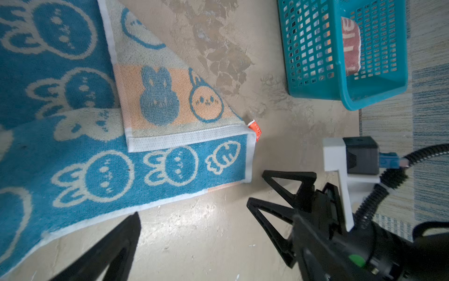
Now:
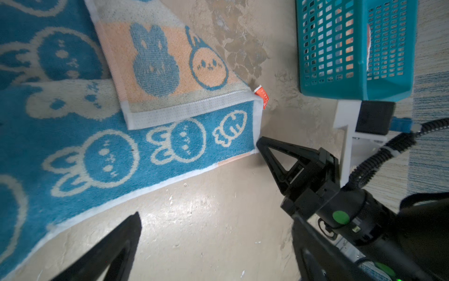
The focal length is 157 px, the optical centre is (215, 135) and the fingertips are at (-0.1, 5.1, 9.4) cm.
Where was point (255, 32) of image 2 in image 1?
[237, 41]
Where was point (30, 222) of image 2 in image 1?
[29, 229]
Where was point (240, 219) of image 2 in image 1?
[231, 225]
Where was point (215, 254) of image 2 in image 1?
[206, 257]
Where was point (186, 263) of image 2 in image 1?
[177, 268]
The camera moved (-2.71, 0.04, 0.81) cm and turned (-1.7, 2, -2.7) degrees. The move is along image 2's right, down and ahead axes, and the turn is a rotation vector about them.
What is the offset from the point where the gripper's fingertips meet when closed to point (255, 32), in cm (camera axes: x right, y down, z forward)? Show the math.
Same point in image 1: (237, 41)
Lens distortion: small
Without the rotation = (237, 41) rotated by (1.7, -2, 2.7) degrees = (236, 36)
Shift in x = 236 − 255 = -19 px
Pixels from centre = 236 − 215 = 21 px
Depth = (focal length × move right − pixels from centre × move ahead) ÷ shift = (157 × (-2.71) − 21 × 0.81) ÷ (-19) = (-425.47 − 17.01) ÷ (-19) = -442.48 ÷ (-19) = 23.3 cm
Right of the camera ≈ 5.9 cm
Down from the camera ≈ -14.3 cm
Offset = (right, down, depth) − fingertips = (5.9, -14.3, 23.3) − (-0.1, 5.1, 9.4) = (6.0, -19.4, 13.9) cm
Between the fingers? no
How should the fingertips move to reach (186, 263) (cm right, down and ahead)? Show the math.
Same point in image 1: (177, 268)
Lens distortion: small
Without the rotation = (177, 268) rotated by (1.7, -2, 2.7) degrees = (166, 259)
Shift in x = 166 − 186 = -20 px
Pixels from centre = 166 − 215 = -49 px
Depth = (focal length × move right − pixels from centre × move ahead) ÷ shift = (157 × (-2.71) − (-49) × 0.81) ÷ (-20) = (-425.47 − (-39.69)) ÷ (-20) = -385.78 ÷ (-20) = 19.3 cm
Right of the camera ≈ -3.5 cm
Down from the camera ≈ 14.7 cm
Offset = (right, down, depth) − fingertips = (-3.5, 14.7, 19.3) − (-0.1, 5.1, 9.4) = (-3.4, 9.6, 9.9) cm
Between the fingers? no
